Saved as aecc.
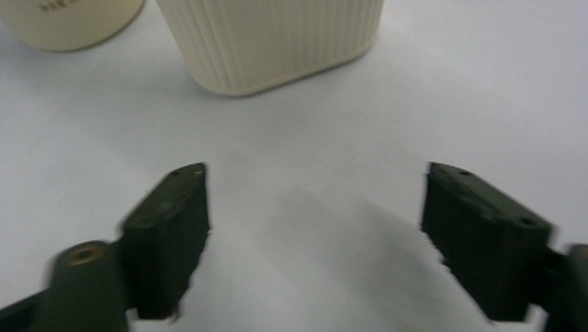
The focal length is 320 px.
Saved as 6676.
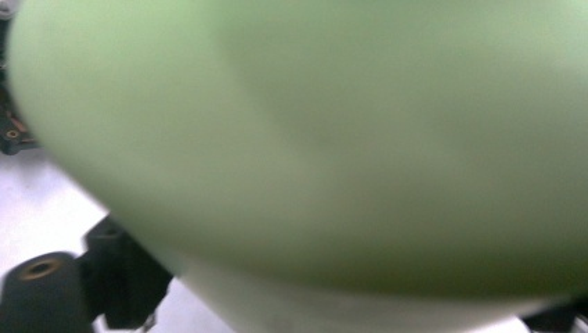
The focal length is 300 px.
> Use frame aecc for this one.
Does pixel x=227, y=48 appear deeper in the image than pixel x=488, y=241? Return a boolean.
true
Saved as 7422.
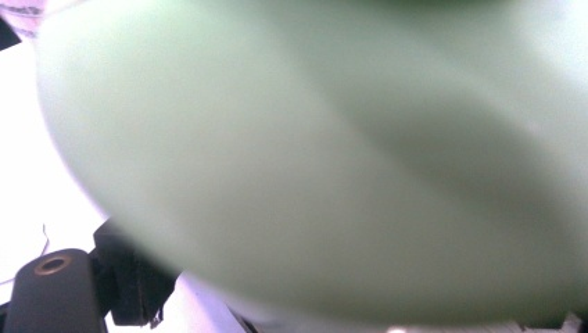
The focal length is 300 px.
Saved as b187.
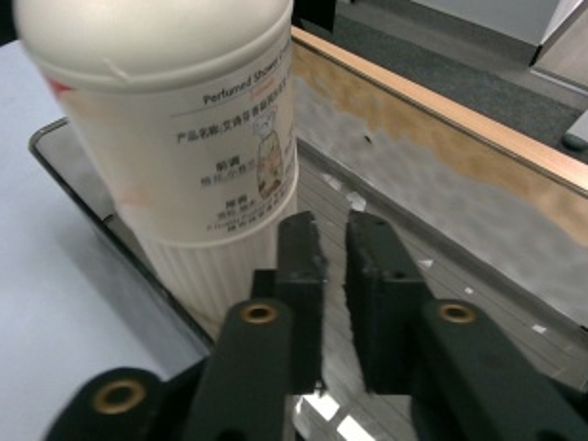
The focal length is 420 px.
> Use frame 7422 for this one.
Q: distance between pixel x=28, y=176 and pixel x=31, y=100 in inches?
3.5 inches
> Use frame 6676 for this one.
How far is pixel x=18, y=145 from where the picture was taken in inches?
7.9 inches
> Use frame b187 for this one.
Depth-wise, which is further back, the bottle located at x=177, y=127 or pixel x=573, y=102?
pixel x=573, y=102
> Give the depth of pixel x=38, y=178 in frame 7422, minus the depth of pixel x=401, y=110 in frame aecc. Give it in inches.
3.6 inches
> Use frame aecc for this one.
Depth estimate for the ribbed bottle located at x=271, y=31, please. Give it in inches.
5.0 inches
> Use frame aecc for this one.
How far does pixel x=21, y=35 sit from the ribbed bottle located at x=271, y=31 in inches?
5.6 inches
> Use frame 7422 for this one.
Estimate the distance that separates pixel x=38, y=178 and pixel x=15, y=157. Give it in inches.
1.3 inches
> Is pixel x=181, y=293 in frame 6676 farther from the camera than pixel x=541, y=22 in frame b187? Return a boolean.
false
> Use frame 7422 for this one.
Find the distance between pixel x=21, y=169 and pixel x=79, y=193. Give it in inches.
2.3 inches
